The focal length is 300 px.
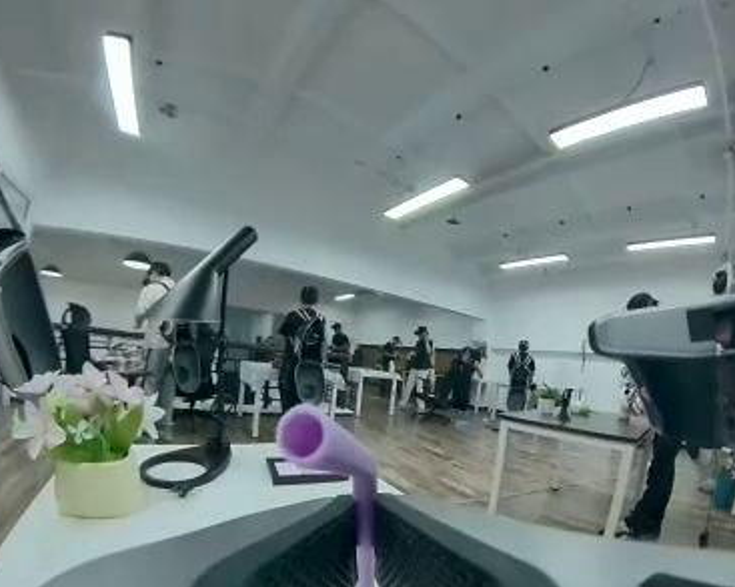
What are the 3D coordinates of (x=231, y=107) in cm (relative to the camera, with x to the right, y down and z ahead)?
(-157.4, -227.2, 325.1)

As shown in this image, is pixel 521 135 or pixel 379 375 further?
pixel 379 375

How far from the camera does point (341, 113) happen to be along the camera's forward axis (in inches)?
132.73

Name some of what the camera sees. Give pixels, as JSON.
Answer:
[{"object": "purple bendy straw", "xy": [359, 539]}]

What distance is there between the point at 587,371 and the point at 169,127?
7535 mm

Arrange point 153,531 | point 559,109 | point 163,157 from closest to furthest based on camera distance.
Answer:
1. point 153,531
2. point 559,109
3. point 163,157

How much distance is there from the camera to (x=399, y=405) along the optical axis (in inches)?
200.06

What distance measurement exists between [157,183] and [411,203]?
10.781 feet

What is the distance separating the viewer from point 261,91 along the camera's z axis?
306.8 cm

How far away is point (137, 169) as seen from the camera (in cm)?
336.9

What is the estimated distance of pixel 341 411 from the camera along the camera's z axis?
13.918 ft

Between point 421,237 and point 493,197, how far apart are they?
5.536 ft

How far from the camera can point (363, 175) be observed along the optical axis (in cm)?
444.2

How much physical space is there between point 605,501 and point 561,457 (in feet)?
1.821

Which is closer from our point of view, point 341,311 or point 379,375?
point 379,375

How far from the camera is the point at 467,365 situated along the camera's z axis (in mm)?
5088

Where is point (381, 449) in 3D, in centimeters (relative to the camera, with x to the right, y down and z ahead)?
(15.6, 163.0, 288.9)

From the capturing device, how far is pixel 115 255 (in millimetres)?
4319
